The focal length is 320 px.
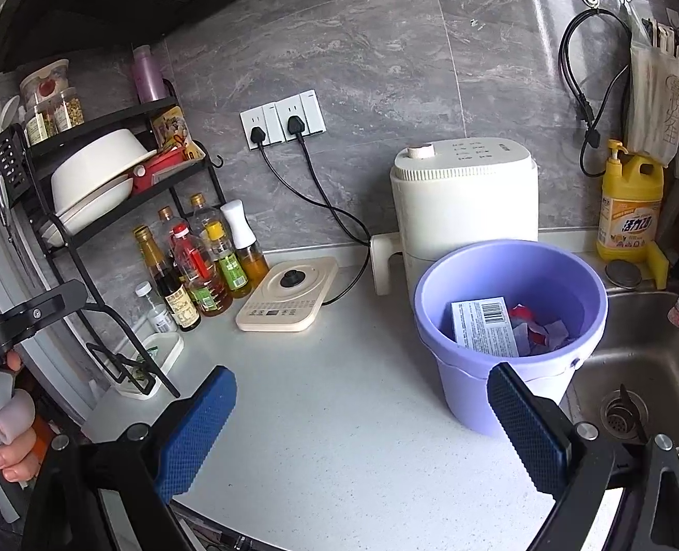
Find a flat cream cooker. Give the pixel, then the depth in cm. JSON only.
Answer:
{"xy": [287, 300], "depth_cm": 61.8}

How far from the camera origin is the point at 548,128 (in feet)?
1.45

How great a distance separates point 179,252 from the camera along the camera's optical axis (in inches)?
24.68

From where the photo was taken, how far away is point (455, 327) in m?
0.32

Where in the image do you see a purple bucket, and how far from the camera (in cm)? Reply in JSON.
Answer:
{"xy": [510, 333], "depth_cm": 29.5}

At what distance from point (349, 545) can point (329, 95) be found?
686mm

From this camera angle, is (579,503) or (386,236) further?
(386,236)

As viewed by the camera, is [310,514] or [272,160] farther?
[272,160]

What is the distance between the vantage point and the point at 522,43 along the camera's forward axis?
37.0 centimetres

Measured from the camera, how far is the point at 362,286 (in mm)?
640

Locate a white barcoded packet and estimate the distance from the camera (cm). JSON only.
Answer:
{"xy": [484, 326], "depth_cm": 31.1}

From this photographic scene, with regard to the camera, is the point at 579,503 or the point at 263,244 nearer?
the point at 579,503

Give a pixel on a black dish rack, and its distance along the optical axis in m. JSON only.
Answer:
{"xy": [141, 200], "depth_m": 0.484}

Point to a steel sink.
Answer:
(670, 375)

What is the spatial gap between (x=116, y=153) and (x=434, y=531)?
25.53 inches

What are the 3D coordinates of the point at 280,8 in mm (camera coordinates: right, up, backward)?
(-125, 515, -443)

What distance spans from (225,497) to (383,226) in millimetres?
573

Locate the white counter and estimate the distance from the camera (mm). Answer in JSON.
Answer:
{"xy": [338, 431], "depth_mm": 377}

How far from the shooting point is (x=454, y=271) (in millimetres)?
350

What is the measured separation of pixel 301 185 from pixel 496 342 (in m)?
0.51

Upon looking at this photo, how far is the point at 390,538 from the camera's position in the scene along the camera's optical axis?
24.0 centimetres

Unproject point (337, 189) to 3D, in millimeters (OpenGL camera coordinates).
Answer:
(-4, 177, -642)

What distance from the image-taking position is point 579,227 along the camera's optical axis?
1.698 ft
